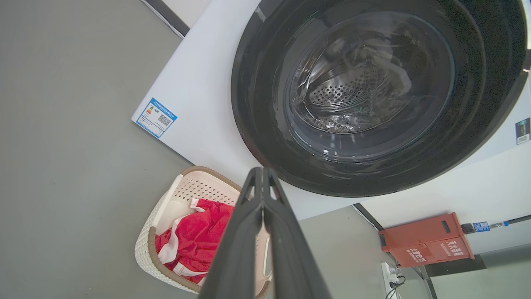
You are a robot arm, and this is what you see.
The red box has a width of 29.0 centimetres.
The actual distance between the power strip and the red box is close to 30.4 centimetres.
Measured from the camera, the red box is 115.4 centimetres away.
